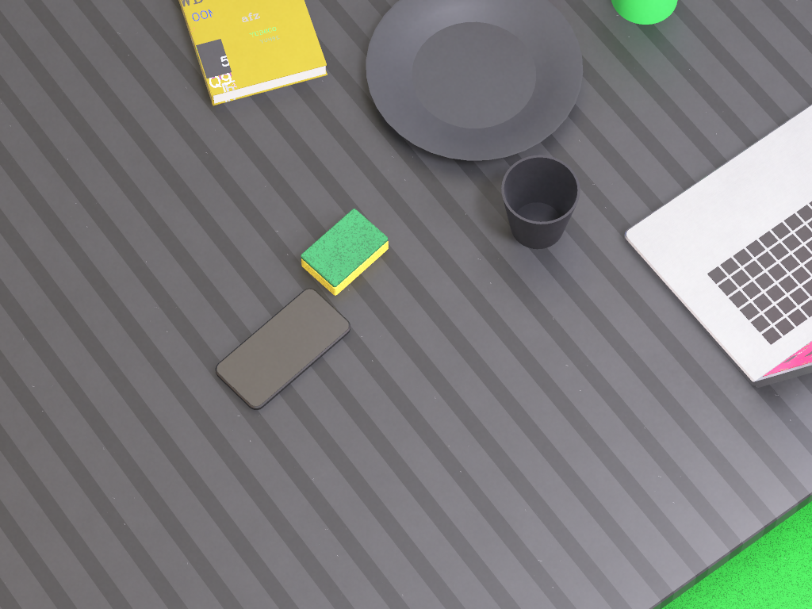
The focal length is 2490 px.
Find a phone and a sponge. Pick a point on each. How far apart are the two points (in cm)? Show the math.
Phone: at (282, 349), depth: about 278.6 cm
Sponge: at (344, 251), depth: about 281.9 cm
Offset across the image: about 12.9 cm
Depth offset = 281.9 - 278.6 = 3.3 cm
Straight-line distance = sqrt(offset across the image^2 + depth offset^2) = sqrt(12.9^2 + 3.3^2) = 13.3 cm
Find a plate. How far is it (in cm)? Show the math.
Pixel: (474, 74)
Edge pixels: (367, 80), (581, 80)
Span in pixels = 581 - 367 = 214 px
Physical span: about 25.1 cm
Distance from the camera = focal length * physical span / span in pixels = 2490 * 25.1 / 214 = 292.1 cm
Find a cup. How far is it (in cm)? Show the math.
Pixel: (539, 199)
Edge pixels: (516, 239), (555, 158)
Span in pixels = sqrt((555 - 516)^2 + (239 - 158)^2) = 90 px
Physical span: about 10.2 cm
Distance from the camera = focal length * physical span / span in pixels = 2490 * 10.2 / 90 = 282.2 cm
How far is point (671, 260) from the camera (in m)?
2.830
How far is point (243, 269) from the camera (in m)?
2.839
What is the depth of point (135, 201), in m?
2.878
